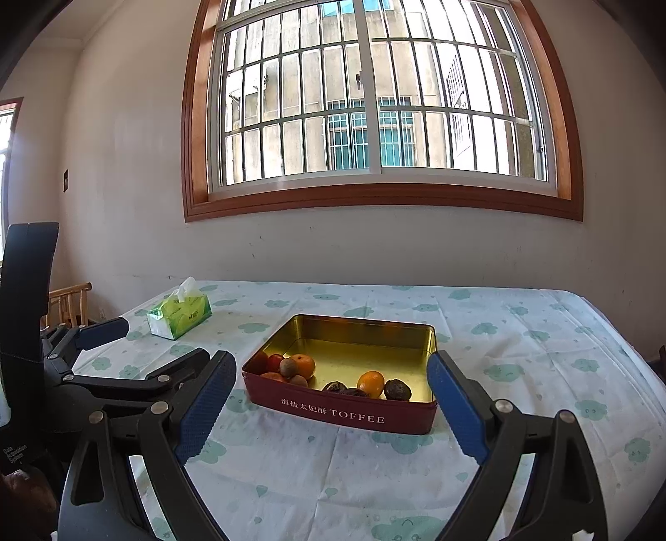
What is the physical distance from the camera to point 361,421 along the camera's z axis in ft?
0.832

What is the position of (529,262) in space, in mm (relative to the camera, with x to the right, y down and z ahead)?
(663, -68, 669)

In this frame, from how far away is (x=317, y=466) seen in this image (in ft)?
0.694

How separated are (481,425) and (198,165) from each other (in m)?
1.175

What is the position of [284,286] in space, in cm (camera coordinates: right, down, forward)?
(-13.9, 1.2, 74.4)

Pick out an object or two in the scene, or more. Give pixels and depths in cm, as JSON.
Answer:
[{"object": "smaller orange", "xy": [371, 383], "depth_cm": 29.6}, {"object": "red tin", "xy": [341, 410], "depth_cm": 25.7}, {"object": "bench", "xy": [520, 346], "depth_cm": 36.2}]

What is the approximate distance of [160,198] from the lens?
3.140 feet

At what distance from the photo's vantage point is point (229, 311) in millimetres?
590

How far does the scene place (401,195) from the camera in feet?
2.373

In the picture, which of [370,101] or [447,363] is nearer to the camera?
[447,363]

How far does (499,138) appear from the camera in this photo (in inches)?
29.73

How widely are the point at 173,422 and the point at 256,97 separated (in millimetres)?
1299

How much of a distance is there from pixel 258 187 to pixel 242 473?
3.115 ft

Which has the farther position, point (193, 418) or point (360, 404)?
point (360, 404)

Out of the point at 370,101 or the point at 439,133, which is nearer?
the point at 370,101

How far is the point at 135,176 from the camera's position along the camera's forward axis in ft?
3.156

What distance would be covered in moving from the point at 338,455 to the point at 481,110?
118.8 cm

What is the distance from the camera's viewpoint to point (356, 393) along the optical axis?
0.275 m
